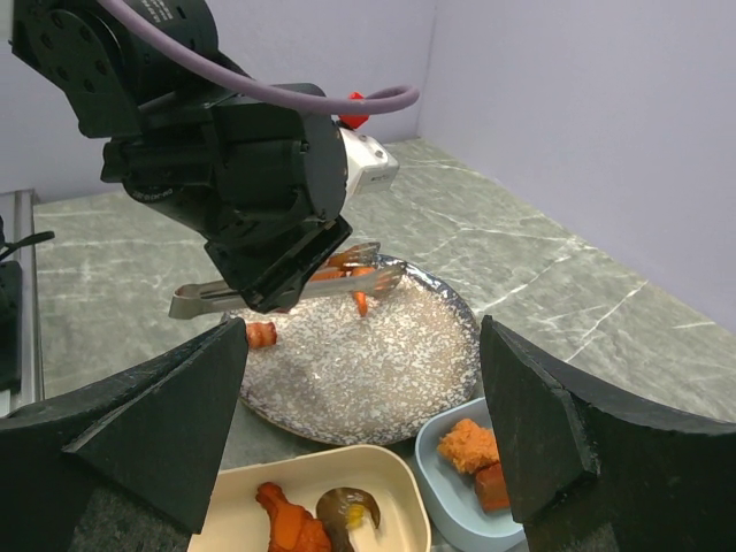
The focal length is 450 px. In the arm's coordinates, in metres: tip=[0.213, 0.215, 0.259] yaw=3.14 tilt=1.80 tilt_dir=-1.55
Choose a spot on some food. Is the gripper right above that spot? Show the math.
Food: pixel (340, 506)
Spot straight below the gripper: below the image
Offset right in the image ~ -0.006 m
Offset up in the image ~ 0.055 m
Image right, in the arm's axes = (cos(yaw), sin(yaw)) = (cos(3.14), sin(3.14)) = (-1.000, 0.002)
Image up, in the arm's axes = (-sin(yaw), cos(yaw)) = (-0.002, -1.000)
Move = offset right * image right + offset up * image up = -0.006 * (-1.000, 0.002) + 0.055 * (-0.002, -1.000) = (0.006, -0.055) m
New position = tip + move = (0.213, 0.215) + (0.006, -0.055) = (0.219, 0.160) m
Length of the move = sqrt(0.006**2 + (-0.055)**2) = 0.055 m
Lined up (within 0.02 m)? 0.055 >= 0.02, so no
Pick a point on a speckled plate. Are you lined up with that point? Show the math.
Speckled plate: pixel (346, 378)
Spot straight below the gripper: below the image
Offset right in the image ~ -0.009 m
Offset up in the image ~ 0.180 m
Image right, in the arm's axes = (cos(yaw), sin(yaw)) = (cos(3.14), sin(3.14)) = (-1.000, 0.002)
Image up, in the arm's axes = (-sin(yaw), cos(yaw)) = (-0.002, -1.000)
Move = offset right * image right + offset up * image up = -0.009 * (-1.000, 0.002) + 0.180 * (-0.002, -1.000) = (0.009, -0.180) m
New position = tip + move = (0.213, 0.215) + (0.009, -0.180) = (0.222, 0.035) m
Length of the move = sqrt(0.009**2 + (-0.180)**2) = 0.180 m
Lined up (within 0.02 m)? 0.180 >= 0.02, so no
